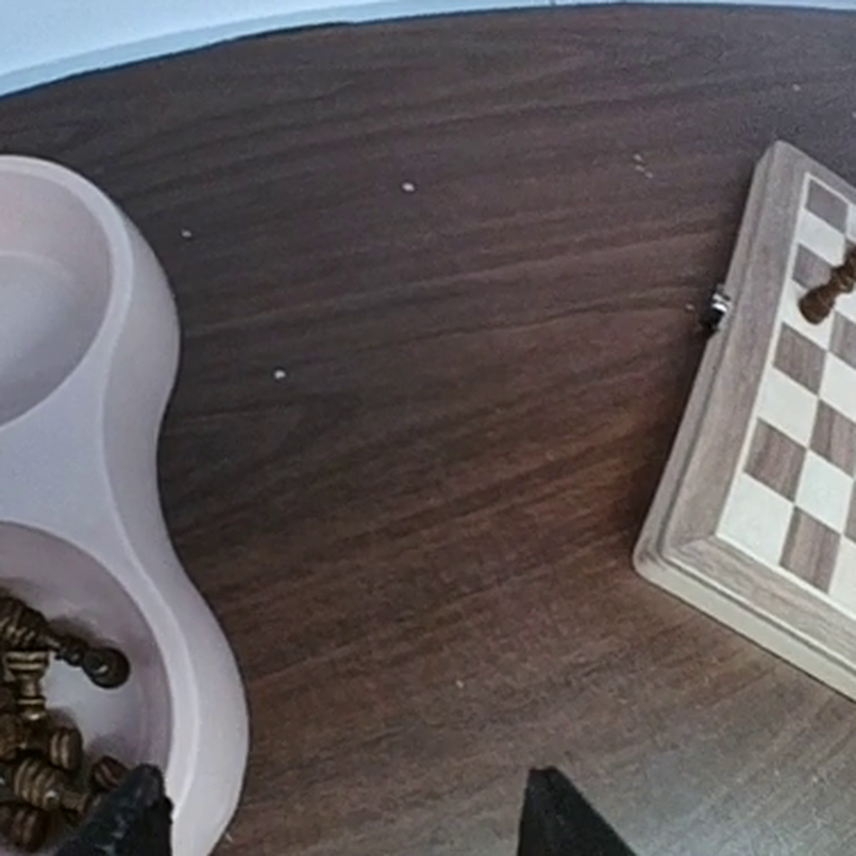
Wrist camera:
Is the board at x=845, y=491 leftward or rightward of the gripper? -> From what I can see, right.
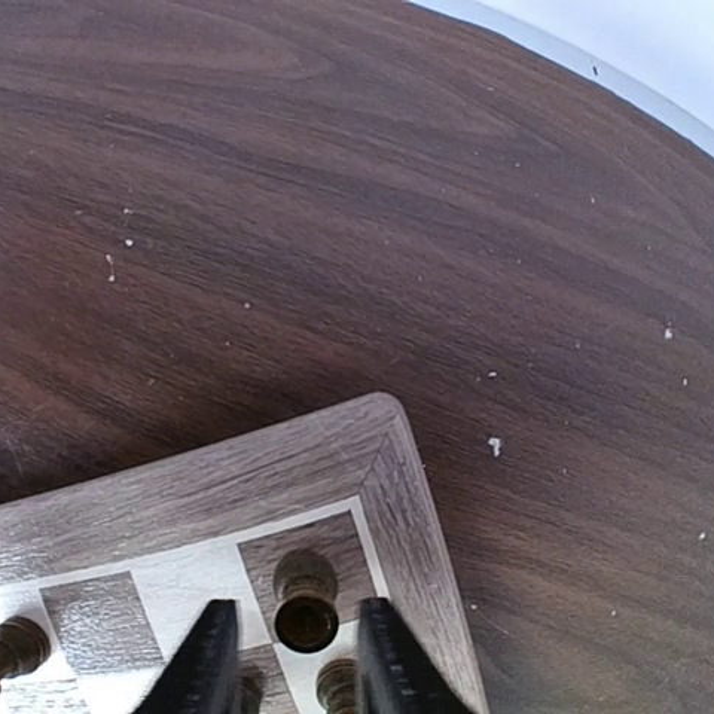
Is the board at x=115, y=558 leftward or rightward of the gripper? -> From what I can see, left.
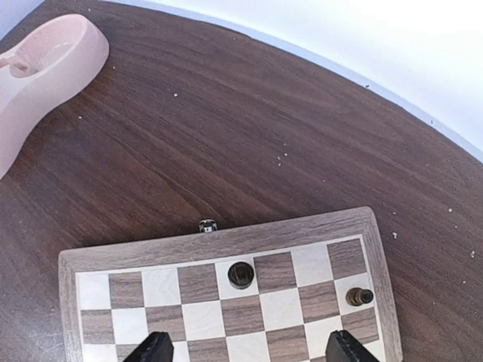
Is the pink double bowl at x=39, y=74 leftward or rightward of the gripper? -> From what I can see, left.
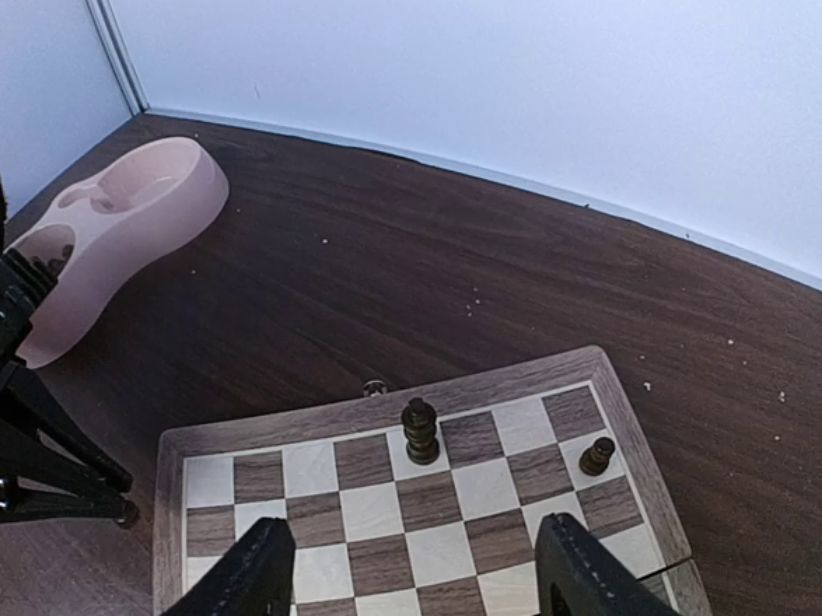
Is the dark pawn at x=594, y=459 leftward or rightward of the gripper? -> From what I can see, right.
